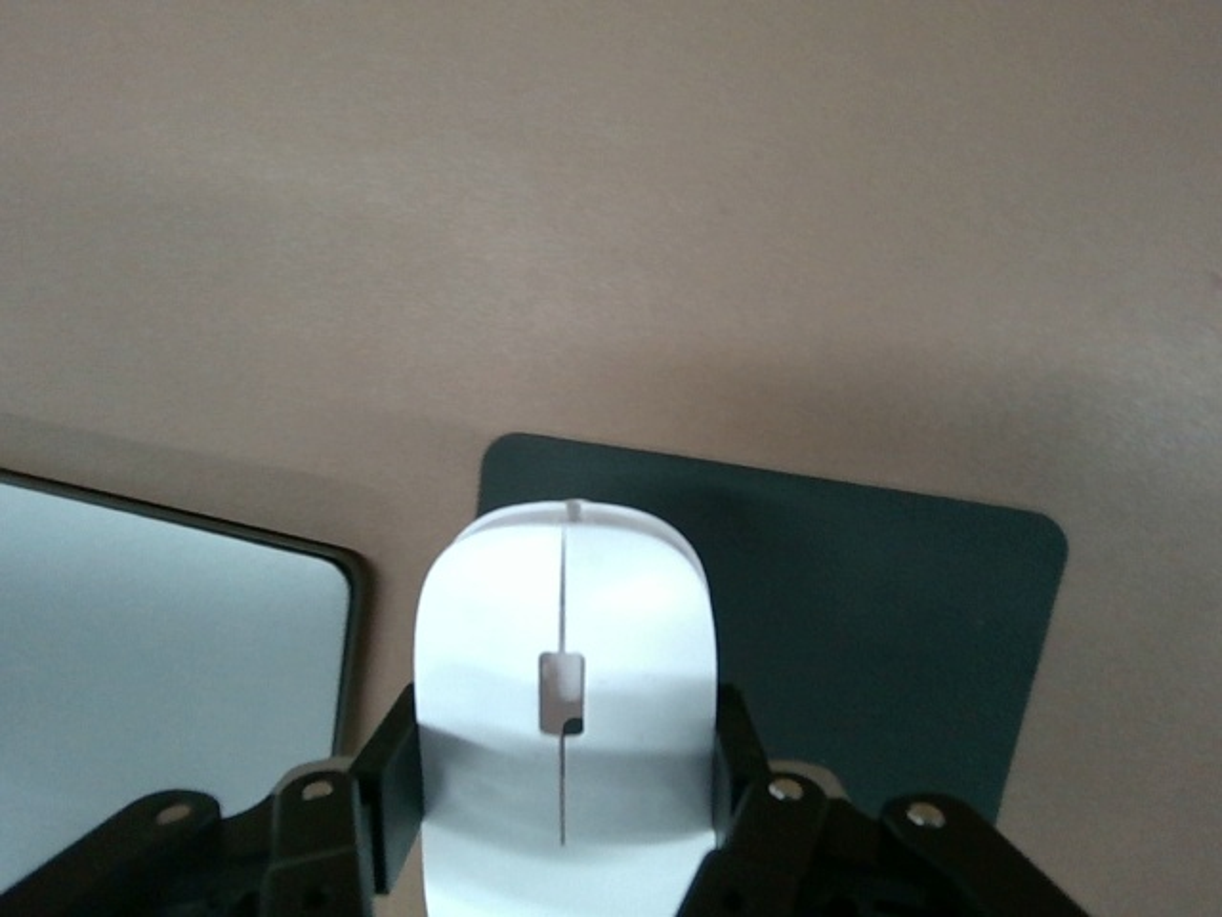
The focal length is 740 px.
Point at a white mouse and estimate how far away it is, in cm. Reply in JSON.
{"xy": [566, 644], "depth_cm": 12.9}
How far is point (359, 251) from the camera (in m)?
0.209
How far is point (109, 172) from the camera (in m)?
0.213
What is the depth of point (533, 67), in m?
0.195
